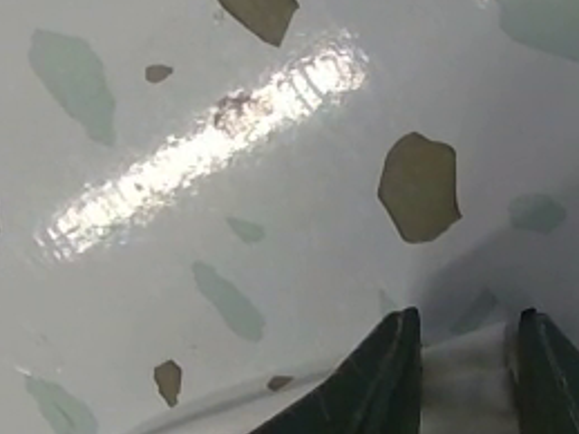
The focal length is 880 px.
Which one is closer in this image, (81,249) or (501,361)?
(501,361)

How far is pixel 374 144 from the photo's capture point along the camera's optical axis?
0.15 metres

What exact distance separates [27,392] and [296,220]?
75mm

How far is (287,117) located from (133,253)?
4.3 cm

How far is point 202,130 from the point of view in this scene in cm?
15.9

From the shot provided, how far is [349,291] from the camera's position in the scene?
0.519ft

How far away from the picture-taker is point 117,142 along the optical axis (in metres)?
0.17

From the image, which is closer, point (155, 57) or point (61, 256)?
point (155, 57)

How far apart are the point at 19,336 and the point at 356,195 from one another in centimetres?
8.0

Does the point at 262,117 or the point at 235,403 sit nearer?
the point at 262,117

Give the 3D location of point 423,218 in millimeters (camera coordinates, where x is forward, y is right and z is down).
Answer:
(148, 23, 0)

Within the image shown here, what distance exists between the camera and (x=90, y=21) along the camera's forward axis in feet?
0.52

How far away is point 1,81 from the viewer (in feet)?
0.56

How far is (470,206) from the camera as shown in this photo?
0.14 metres

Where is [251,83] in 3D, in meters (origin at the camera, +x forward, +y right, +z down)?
(0.152, -0.006, -0.022)

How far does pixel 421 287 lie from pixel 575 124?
1.57 inches

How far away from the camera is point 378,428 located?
9.7 centimetres

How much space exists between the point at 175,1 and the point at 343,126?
0.03m

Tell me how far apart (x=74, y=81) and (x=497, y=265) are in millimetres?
81

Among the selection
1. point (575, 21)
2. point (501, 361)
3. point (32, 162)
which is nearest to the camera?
point (575, 21)

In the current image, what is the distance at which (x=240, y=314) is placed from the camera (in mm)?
169

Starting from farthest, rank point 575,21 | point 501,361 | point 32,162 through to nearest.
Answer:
1. point 32,162
2. point 501,361
3. point 575,21

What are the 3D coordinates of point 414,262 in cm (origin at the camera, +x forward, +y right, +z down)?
(15.1, 2.2, 0.8)
